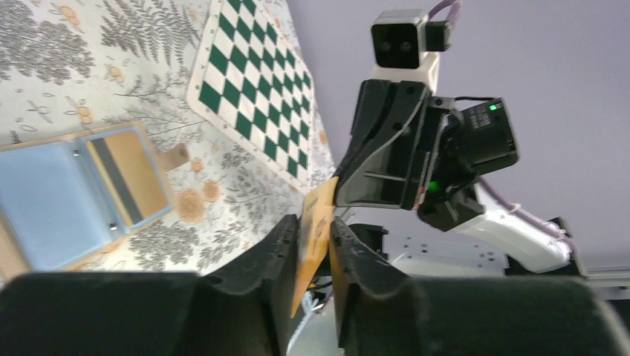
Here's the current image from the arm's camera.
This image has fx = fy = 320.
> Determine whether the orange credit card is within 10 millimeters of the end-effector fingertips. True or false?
False.
